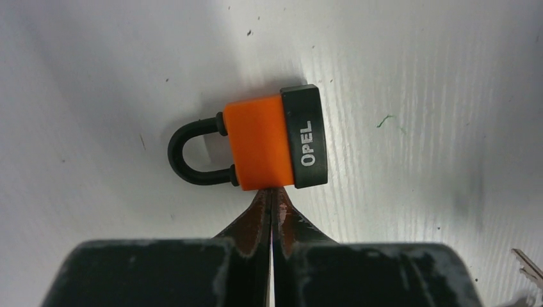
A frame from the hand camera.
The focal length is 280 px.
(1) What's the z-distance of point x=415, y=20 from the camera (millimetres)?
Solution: 128 mm.
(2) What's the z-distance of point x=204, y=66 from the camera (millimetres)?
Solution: 124 mm.
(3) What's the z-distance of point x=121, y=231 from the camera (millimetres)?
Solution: 149 mm.
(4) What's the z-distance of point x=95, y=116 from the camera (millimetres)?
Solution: 126 mm.
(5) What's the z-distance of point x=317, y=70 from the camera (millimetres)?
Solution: 131 mm.
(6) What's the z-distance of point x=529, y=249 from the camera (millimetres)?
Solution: 194 mm.
